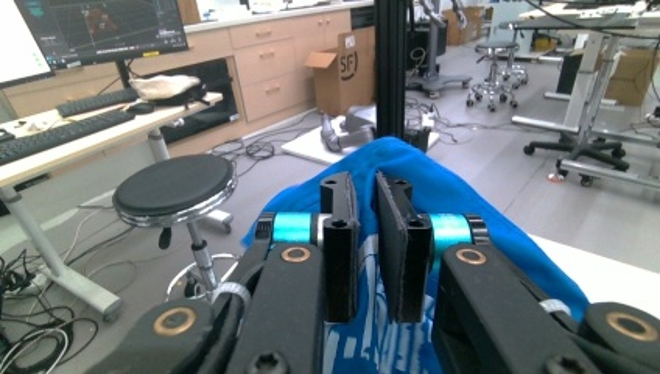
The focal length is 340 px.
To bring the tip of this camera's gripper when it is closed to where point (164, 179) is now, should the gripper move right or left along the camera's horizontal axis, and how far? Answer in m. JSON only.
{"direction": "left", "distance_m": 0.463}

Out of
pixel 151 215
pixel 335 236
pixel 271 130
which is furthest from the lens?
pixel 271 130

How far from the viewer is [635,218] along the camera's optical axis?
146.8cm

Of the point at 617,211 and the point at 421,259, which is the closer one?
the point at 421,259

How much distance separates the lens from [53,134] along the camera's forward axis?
3.423 ft

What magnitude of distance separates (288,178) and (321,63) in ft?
3.805

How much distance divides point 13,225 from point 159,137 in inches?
41.16

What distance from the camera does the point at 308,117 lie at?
2971 mm

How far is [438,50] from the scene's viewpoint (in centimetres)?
362.8

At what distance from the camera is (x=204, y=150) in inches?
97.82

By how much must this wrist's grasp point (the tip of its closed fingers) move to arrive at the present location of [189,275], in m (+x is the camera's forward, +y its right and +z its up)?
(1.124, -0.528, -0.316)

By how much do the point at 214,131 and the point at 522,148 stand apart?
2.125 m

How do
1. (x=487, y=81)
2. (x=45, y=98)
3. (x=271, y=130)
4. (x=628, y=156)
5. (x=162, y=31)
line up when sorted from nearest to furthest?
1. (x=162, y=31)
2. (x=45, y=98)
3. (x=628, y=156)
4. (x=271, y=130)
5. (x=487, y=81)

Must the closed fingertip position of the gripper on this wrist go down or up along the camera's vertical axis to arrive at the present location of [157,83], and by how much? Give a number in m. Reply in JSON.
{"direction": "up", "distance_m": 0.391}

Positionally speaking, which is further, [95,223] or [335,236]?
[95,223]

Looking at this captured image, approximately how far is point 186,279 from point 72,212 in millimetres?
1179

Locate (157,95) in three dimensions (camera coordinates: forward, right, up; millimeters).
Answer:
(1241, -636, 336)

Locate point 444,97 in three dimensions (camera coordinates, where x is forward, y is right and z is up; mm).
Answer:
(3176, 1074, 842)

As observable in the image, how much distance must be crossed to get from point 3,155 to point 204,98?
631 millimetres

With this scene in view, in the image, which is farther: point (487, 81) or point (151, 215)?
point (487, 81)

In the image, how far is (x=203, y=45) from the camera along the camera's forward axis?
2.271 meters

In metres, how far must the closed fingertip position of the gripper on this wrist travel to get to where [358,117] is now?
2.068

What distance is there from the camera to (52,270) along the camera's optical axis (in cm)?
131.4

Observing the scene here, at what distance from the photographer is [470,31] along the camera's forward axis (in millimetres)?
4562

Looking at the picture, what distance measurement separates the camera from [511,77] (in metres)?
3.315

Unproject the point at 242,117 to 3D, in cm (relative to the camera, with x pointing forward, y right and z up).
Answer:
(266.2, -69.5, 54.5)

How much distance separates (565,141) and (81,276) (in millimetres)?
2614
